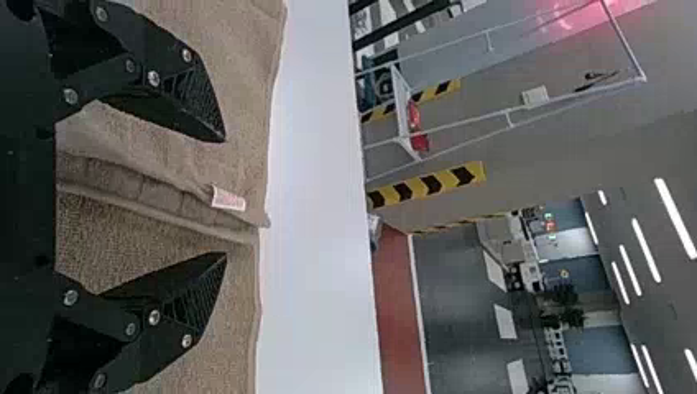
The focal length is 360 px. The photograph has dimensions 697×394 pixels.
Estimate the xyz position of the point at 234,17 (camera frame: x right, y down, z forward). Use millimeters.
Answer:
(-104, -155, 307)

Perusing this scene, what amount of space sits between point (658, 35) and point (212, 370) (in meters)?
2.430

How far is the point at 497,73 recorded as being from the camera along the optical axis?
7.175 ft

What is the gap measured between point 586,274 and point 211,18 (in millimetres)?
13800

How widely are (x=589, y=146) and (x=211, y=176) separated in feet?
6.747

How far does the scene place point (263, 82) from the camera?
32.6 centimetres

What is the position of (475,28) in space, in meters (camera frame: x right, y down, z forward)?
(0.810, -1.110, 2.357)

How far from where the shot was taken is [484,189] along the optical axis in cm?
221.7

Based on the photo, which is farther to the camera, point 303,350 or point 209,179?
point 303,350

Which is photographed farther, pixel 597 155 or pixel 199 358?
pixel 597 155

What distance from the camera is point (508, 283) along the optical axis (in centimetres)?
809.2

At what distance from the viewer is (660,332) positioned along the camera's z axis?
24.668 feet

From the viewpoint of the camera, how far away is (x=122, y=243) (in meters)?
0.199

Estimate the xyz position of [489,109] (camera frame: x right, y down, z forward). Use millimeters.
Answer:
(809, -517, 2129)

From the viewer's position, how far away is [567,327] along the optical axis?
11268mm

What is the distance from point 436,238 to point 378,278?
65.35 inches

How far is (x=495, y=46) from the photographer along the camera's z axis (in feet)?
7.101

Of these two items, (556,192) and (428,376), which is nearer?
(556,192)

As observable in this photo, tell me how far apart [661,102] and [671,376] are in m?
9.051

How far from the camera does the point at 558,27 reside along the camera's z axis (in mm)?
2032

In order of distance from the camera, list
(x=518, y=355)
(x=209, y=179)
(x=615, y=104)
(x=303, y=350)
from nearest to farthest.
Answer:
(x=209, y=179), (x=303, y=350), (x=615, y=104), (x=518, y=355)

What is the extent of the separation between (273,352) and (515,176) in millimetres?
2058

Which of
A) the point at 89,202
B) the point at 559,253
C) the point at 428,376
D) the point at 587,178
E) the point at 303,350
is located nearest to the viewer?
the point at 89,202
